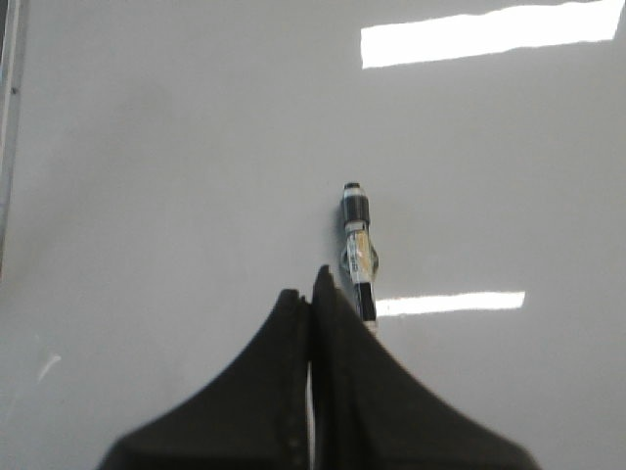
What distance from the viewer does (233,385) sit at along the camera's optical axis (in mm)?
72

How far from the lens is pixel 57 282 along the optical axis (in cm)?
38.7

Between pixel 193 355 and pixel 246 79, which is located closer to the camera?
pixel 193 355

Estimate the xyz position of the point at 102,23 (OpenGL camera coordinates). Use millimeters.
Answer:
(-190, 171, -437)

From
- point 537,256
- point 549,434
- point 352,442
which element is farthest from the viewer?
point 537,256

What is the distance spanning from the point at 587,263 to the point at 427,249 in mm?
123

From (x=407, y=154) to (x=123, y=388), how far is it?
0.290 metres

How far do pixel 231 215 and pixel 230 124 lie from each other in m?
0.081

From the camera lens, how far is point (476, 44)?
428mm

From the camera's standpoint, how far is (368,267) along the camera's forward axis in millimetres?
363

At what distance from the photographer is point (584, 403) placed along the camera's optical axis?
1.170ft

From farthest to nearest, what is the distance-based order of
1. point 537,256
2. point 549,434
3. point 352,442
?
point 537,256 → point 549,434 → point 352,442

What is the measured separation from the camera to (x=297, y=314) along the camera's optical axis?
10.5cm

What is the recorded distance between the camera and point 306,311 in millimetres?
109

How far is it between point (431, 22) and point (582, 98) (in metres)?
0.144

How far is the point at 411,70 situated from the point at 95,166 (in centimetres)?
28.3

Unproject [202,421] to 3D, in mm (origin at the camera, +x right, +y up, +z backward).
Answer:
(-13, -25, -59)

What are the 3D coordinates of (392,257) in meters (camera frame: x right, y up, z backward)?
(0.063, -0.034, -0.387)

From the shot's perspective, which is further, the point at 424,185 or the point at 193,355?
the point at 424,185

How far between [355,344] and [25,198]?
0.404 metres

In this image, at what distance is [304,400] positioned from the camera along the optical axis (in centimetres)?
7.3

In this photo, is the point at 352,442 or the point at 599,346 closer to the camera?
the point at 352,442

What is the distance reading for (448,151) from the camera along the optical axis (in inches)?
16.01
